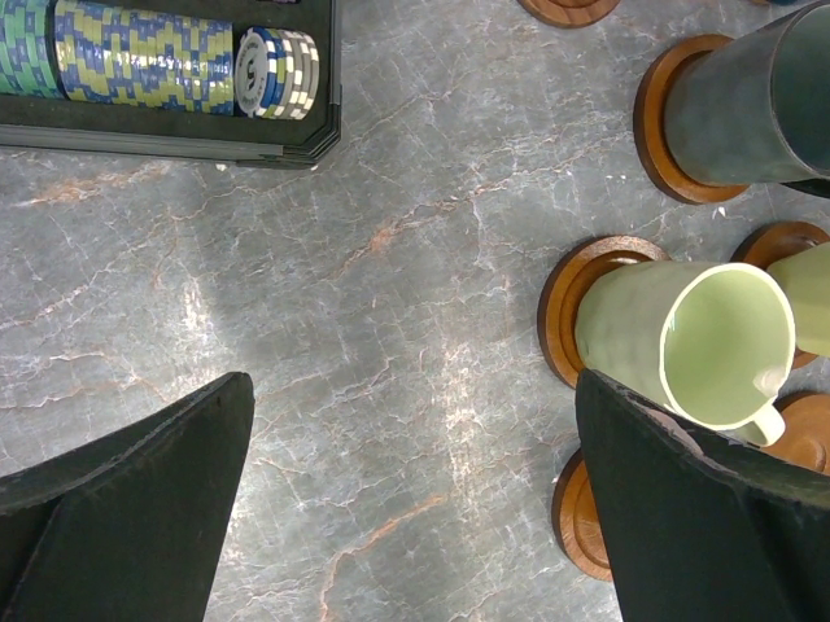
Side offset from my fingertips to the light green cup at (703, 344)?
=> 179 millimeters to the right
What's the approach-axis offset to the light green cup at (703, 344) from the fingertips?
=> 123 millimeters
